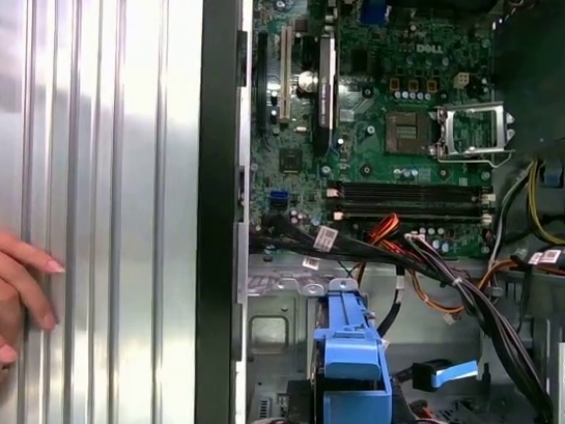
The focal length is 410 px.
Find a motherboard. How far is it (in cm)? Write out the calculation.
Location: (348, 149)
Edges: (368, 229), (378, 14)
Size in pixels = √((378 − 368)² + (229 − 14)²) = 215 px
Physical size ≈ 20.3 cm
Depth = focal length × physical size ÷ size in pixels = 410 × 20.3 ÷ 215 = 38.7 cm
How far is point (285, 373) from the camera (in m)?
0.391
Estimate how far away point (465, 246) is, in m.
0.396
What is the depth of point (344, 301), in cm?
19.8
